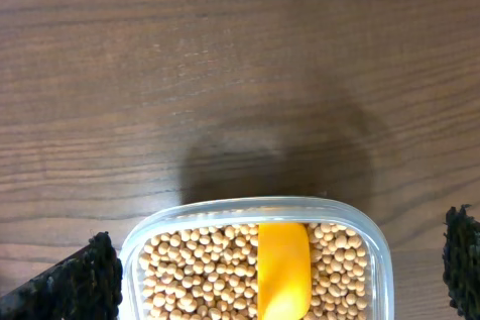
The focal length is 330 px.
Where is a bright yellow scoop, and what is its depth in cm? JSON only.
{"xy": [284, 249], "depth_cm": 18.8}
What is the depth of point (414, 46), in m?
0.235
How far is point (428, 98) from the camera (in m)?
0.241
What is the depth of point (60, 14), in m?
0.236
